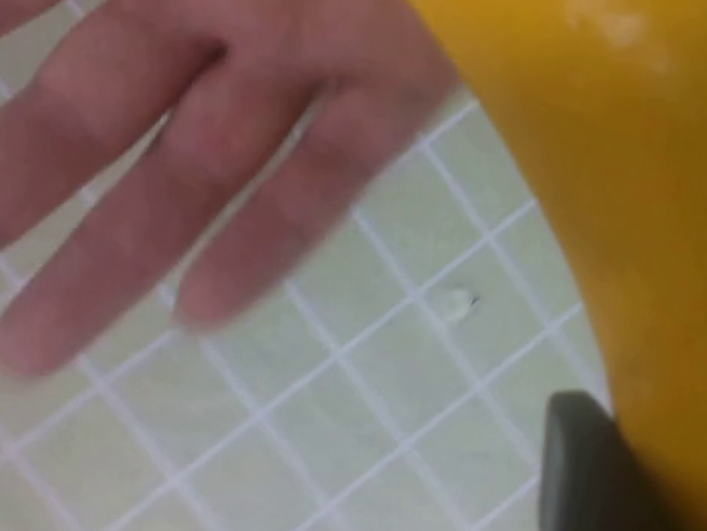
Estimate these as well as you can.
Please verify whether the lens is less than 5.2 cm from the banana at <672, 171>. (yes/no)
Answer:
No.
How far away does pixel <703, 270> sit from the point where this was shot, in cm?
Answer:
It's about 8.0 cm away.
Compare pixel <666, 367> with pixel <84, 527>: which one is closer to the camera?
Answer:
The nearer one is pixel <666, 367>.
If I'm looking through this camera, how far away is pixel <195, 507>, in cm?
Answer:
The depth is 36.9 cm.
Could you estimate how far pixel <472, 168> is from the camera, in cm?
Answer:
Roughly 39.2 cm.
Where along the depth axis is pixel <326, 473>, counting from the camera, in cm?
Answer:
It's 38.0 cm away.
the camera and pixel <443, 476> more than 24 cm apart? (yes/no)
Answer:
Yes.
